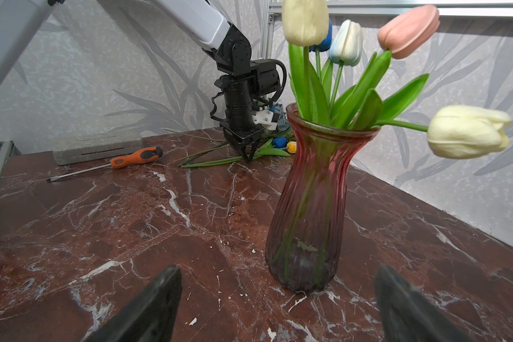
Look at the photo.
Prompt: If this photo were placed immediately to the right of another photo, would the cream tulip seen at x=465, y=133 be closer to the join than to this photo's outer edge?
Response: no

Prompt: If a zoomed-in crop is centered on the vase and I want it on the pink tulip seen at x=408, y=31 instead, which way do I slide the crop, right or left?
Response: right

Prompt: To separate the vase from the cream tulip seen at x=465, y=133 by inserting the gripper between them, on which side of the vase does it enter in the image, right or left?
Response: right

Prompt: For the cream tulip seen at x=465, y=133 and the vase to be equally far from the camera by moving only the vase, should the vase go away from the camera or toward the camera?
Response: toward the camera

Prompt: Turning the photo 90 degrees so its left edge becomes the bottom, would the pink tulip seen at x=408, y=31 be above or below the gripper?
Response: above

